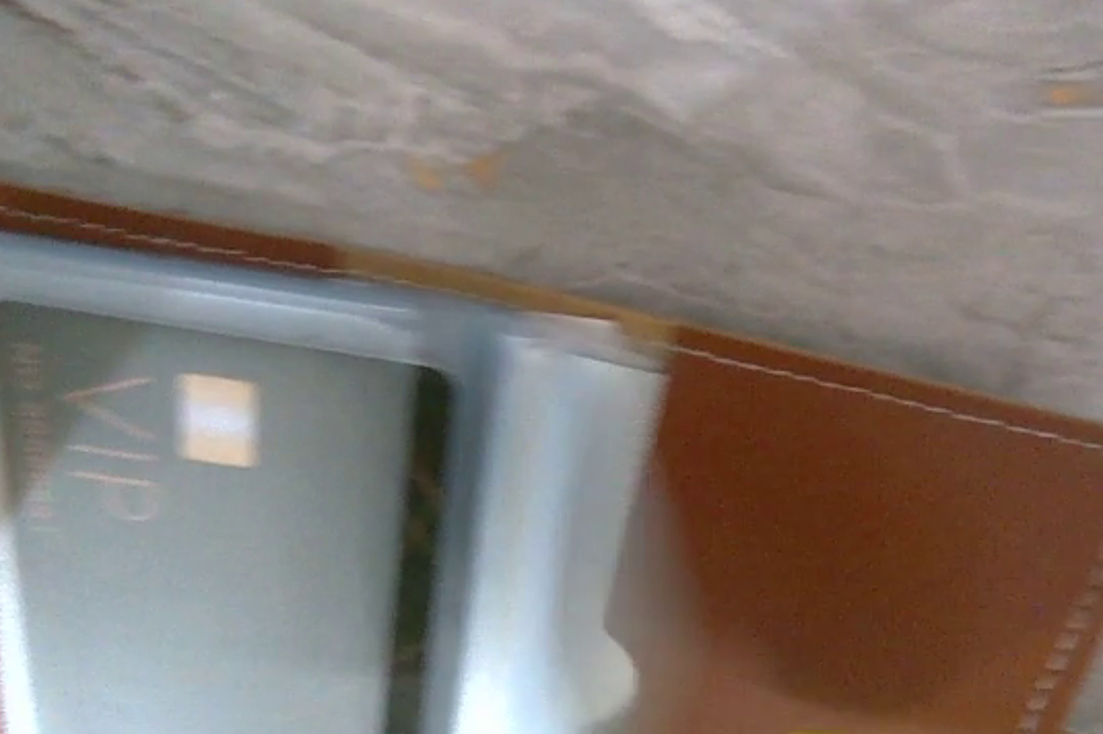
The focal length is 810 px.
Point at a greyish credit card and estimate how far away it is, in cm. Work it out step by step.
Pixel: (227, 495)
Edges: (17, 559), (428, 600)
Size in pixels = √((428 − 17)² + (600 − 559)²) = 413 px
True size ≈ 5.5 cm
Depth = focal length × true size / size in pixels = 810 × 5.5 / 413 = 10.8 cm
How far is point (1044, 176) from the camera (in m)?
0.09
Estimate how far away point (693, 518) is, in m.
0.11
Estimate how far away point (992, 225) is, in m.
0.10
